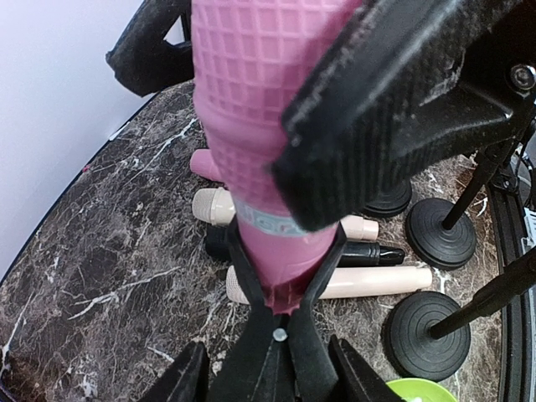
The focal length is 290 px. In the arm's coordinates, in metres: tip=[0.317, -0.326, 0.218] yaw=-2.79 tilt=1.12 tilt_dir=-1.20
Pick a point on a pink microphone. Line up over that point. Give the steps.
Pink microphone: pixel (257, 48)
Going straight down, the gripper lands at: (268, 354)
Error right in the picture ≈ 0.001 m
Error up in the picture ≈ 0.029 m
Picture right, in the arm's axes = (cos(yaw), sin(yaw)) = (cos(-2.79), sin(-2.79)) = (-0.939, -0.344)
Picture up, in the arm's axes = (-sin(yaw), cos(yaw)) = (0.344, -0.939)
Move = error right × picture right + error up × picture up = 0.001 × (-0.939, -0.344) + 0.029 × (0.344, -0.939) = (0.009, -0.028) m
New position = tip + move = (0.317, -0.326) + (0.009, -0.028) = (0.326, -0.354) m
Distance to move = √(0.009² + (-0.028)²) = 0.029 m
Already lined up (within 0.02 m)? 0.029 ≥ 0.02, so no
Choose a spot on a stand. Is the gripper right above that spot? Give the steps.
Stand: pixel (427, 332)
Going straight down, the gripper lands at: (268, 354)
Error right in the picture ≈ 0.164 m
Error up in the picture ≈ 0.036 m
Picture right, in the arm's axes = (cos(yaw), sin(yaw)) = (cos(-2.79), sin(-2.79)) = (-0.939, -0.344)
Picture up, in the arm's axes = (-sin(yaw), cos(yaw)) = (0.344, -0.939)
Move = error right × picture right + error up × picture up = 0.164 × (-0.939, -0.344) + 0.036 × (0.344, -0.939) = (-0.142, -0.090) m
New position = tip + move = (0.317, -0.326) + (-0.142, -0.090) = (0.175, -0.416) m
Distance to move = √((-0.142)² + (-0.090)²) = 0.168 m
Lined up (within 0.02 m)? 0.168 ≥ 0.02, so no
